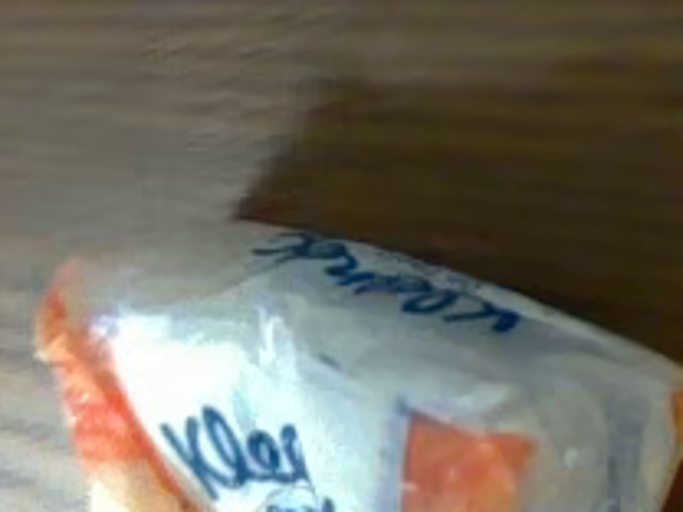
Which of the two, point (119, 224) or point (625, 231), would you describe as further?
point (119, 224)

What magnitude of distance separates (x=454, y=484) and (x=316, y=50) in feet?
0.13

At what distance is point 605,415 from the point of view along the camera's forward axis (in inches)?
3.02

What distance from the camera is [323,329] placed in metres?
0.08

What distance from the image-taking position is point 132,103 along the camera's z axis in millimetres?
110

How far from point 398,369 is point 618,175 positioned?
0.02 m

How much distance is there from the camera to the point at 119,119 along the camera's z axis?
112mm

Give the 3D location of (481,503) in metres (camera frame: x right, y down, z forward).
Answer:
(0.010, 0.017, 0.073)

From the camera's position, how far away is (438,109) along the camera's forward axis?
0.09 metres

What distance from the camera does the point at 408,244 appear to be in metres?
0.09

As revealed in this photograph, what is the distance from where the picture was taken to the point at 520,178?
86mm

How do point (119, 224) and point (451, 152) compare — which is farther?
point (119, 224)

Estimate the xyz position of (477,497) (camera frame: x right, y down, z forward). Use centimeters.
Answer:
(1.0, 1.7, 7.3)

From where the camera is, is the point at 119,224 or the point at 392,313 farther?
the point at 119,224

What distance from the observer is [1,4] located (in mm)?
117

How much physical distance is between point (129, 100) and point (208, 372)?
0.110 feet

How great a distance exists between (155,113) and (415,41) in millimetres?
32

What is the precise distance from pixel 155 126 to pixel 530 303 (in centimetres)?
4.4

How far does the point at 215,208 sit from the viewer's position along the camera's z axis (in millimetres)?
108

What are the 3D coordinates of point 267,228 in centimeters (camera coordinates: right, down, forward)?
(-0.7, -0.2, 10.2)
